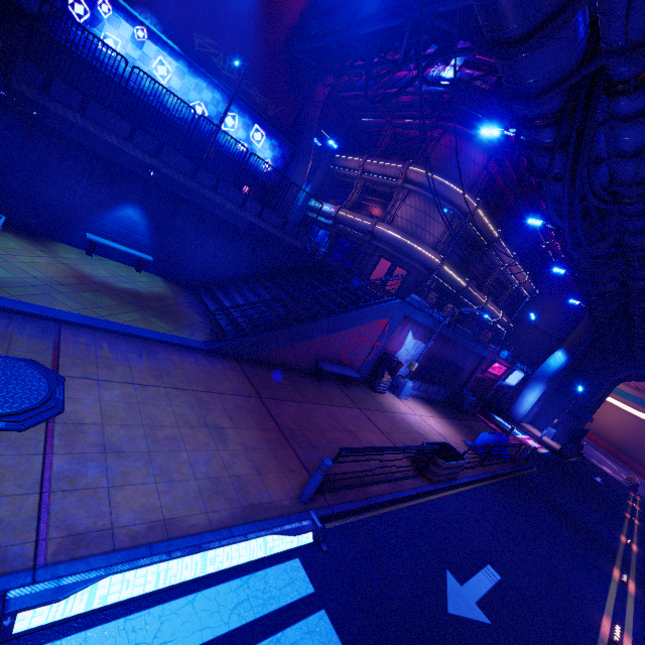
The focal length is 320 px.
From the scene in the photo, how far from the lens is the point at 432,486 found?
10.5 meters

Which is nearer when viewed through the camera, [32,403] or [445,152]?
[32,403]

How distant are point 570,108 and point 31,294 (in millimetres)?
14265

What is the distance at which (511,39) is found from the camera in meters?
6.68

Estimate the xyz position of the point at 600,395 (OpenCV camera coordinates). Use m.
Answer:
(29.24, 7.70, 33.97)

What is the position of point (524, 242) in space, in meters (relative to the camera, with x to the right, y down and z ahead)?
(20.46, -8.11, 32.66)

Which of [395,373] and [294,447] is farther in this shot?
[395,373]

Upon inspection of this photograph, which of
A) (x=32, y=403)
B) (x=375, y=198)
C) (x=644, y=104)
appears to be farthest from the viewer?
(x=375, y=198)

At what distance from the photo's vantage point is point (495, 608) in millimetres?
7188

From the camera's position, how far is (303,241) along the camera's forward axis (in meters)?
18.4

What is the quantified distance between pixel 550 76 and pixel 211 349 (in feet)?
37.5

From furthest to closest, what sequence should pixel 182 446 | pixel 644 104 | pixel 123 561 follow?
pixel 644 104, pixel 182 446, pixel 123 561

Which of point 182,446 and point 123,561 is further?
point 182,446

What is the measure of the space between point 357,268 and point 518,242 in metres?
18.2

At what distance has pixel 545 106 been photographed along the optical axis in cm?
791

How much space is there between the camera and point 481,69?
66.5ft

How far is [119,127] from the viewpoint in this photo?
1185 centimetres

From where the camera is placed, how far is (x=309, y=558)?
5.86 m

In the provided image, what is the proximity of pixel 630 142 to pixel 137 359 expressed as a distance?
1421 centimetres

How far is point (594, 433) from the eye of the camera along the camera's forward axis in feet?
190

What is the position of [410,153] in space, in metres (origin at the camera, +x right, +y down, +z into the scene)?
(6.96, -13.31, 25.44)

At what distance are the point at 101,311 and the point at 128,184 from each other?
6.30m

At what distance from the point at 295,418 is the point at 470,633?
19.6 feet
